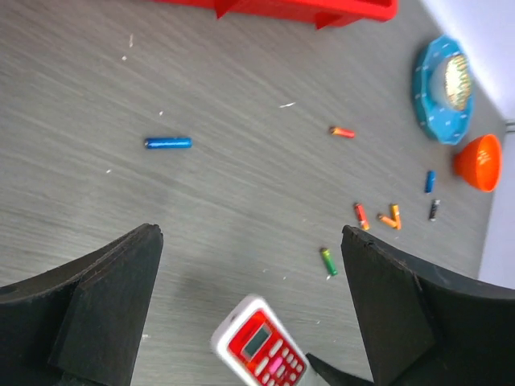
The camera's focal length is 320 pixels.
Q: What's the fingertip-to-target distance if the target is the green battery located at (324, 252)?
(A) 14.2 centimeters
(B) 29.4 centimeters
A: B
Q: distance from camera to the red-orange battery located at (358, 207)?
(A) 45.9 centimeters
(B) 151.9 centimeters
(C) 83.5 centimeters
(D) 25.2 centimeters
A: A
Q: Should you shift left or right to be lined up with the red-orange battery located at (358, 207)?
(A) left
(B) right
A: B
